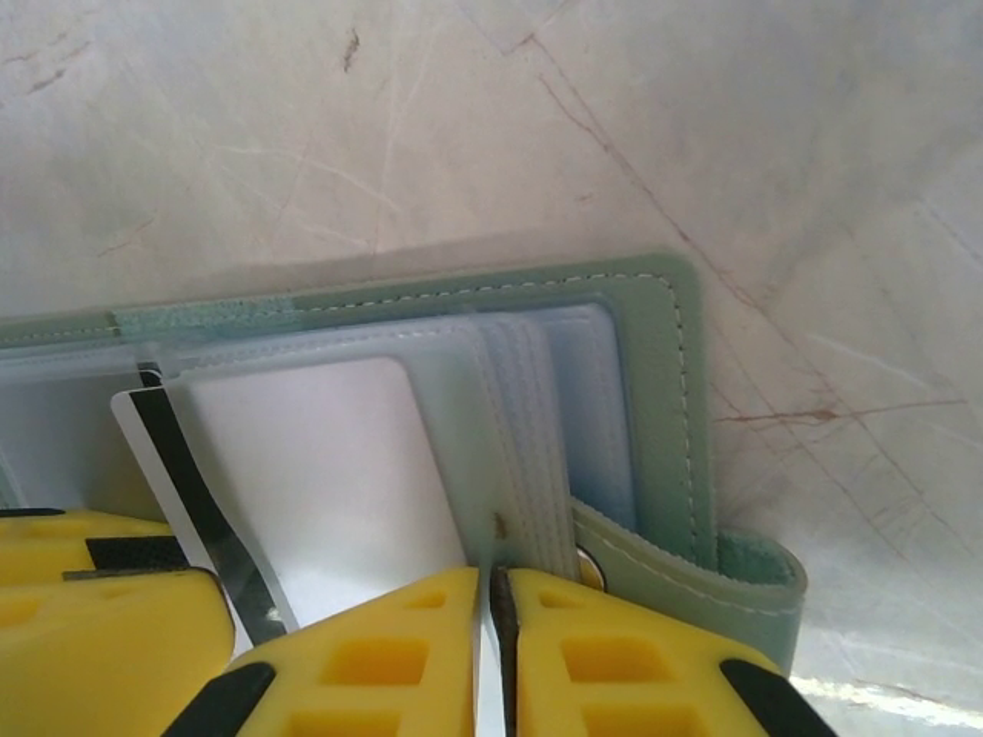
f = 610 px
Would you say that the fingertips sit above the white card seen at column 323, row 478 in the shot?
No.

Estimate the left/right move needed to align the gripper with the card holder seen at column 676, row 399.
Right 2.3 centimetres.

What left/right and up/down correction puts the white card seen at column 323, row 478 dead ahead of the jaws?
Left 2.6 centimetres / up 1.7 centimetres.

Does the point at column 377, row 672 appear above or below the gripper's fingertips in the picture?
Below.

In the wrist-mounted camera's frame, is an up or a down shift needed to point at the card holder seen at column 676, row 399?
Up.

